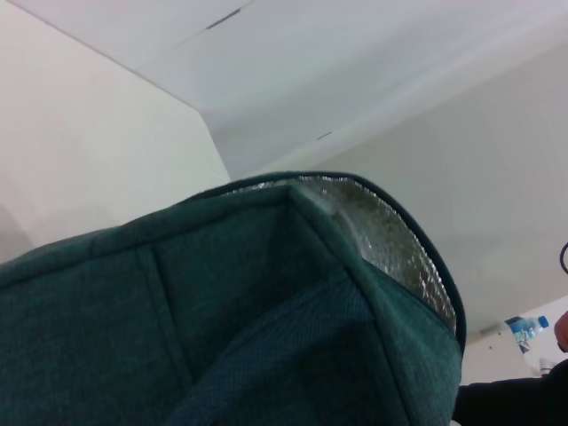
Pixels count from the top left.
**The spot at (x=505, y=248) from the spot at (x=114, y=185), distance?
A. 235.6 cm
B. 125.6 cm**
B

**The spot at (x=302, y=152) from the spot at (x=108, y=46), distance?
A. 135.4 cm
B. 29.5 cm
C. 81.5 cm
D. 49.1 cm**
C

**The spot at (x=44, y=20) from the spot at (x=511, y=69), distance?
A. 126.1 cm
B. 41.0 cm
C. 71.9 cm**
A

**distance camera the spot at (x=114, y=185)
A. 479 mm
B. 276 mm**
A

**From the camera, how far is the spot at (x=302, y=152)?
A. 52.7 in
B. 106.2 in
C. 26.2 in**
A

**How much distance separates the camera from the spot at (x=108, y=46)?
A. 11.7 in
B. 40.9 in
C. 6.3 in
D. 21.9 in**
D

